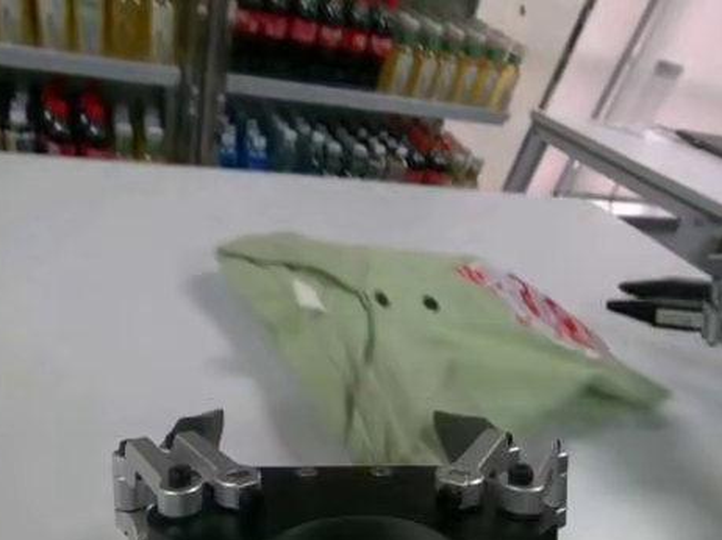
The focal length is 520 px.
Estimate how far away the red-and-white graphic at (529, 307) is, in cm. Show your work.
Physical size ≈ 14.0 cm
Edges: (464, 263), (604, 357)
Apparent size = sqrt((604 - 464)^2 + (357 - 263)^2) = 169 px
Depth = focal length * physical size / apparent size = 520 * 14.0 / 169 = 43.1 cm
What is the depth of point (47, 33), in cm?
104.2
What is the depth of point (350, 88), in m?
1.329
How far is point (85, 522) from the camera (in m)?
0.241
